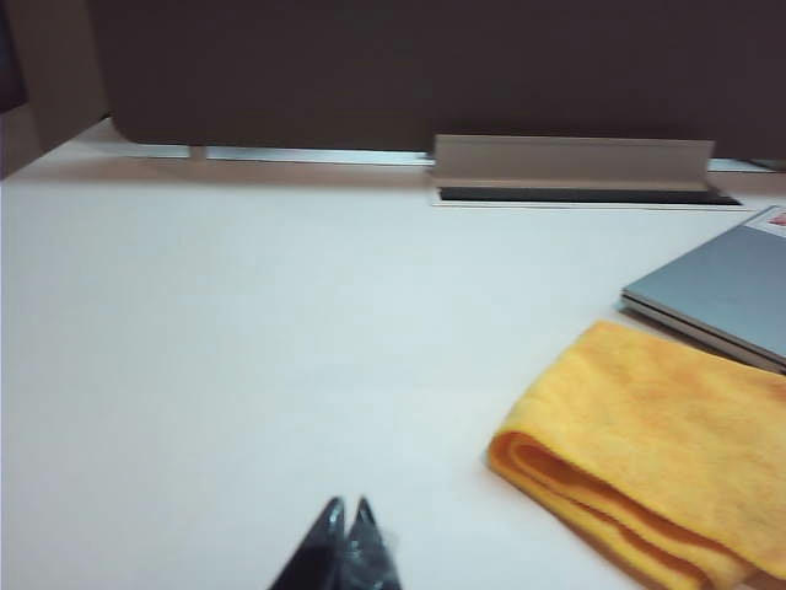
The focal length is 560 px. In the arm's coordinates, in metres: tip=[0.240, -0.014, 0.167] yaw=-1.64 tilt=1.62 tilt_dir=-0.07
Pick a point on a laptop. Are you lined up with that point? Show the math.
Laptop: at (725, 289)
Going straight down, the gripper lands: below the image
Gap right in the image ≈ 0.265 m
Gap up in the image ≈ 0.341 m
Image right, in the arm's axes = (cos(yaw), sin(yaw)) = (cos(-1.64), sin(-1.64)) = (-0.069, -0.998)
Image up, in the arm's axes = (-sin(yaw), cos(yaw)) = (0.998, -0.069)
Move = gap right × image right + gap up × image up = 0.265 × (-0.069, -0.998) + 0.341 × (0.998, -0.069) = (0.322, -0.288) m
Goal = tip + move = (0.240, -0.014) + (0.322, -0.288) = (0.562, -0.302) m
Distance to move = √(0.322² + (-0.288)²) = 0.432 m
Lined up (within 0.02 m)? 0.432 ≥ 0.02, so no
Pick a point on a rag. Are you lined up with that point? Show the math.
Rag: at (663, 449)
Going straight down, the gripper lands: below the image
Gap right in the image ≈ 0.151 m
Gap up in the image ≈ 0.170 m
Image right, in the arm's axes = (cos(yaw), sin(yaw)) = (cos(-1.64), sin(-1.64)) = (-0.069, -0.998)
Image up, in the arm's axes = (-sin(yaw), cos(yaw)) = (0.998, -0.069)
Move = gap right × image right + gap up × image up = 0.151 × (-0.069, -0.998) + 0.170 × (0.998, -0.069) = (0.159, -0.162) m
Goal = tip + move = (0.240, -0.014) + (0.159, -0.162) = (0.399, -0.176) m
Distance to move = √(0.159² + (-0.162)²) = 0.227 m
Lined up (within 0.02 m)? 0.227 ≥ 0.02, so no
